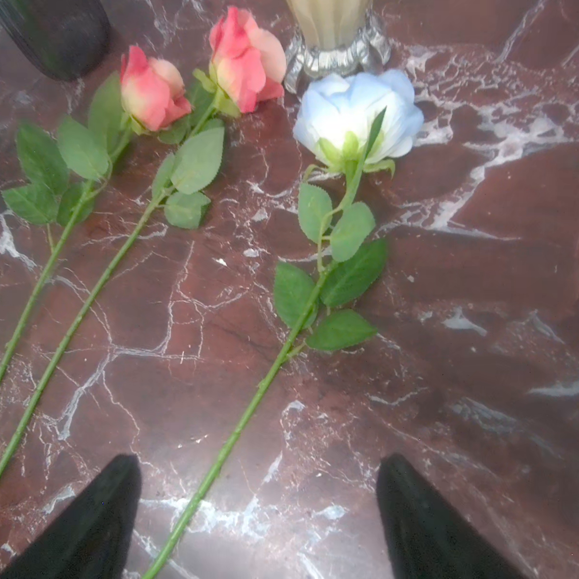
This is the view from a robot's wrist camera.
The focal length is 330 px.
(1) Which one's nearer to the gripper jaws — the green stem near (162,558) or the pink rose near (249,61)? Tell me briefly.
Solution: The green stem sits closer.
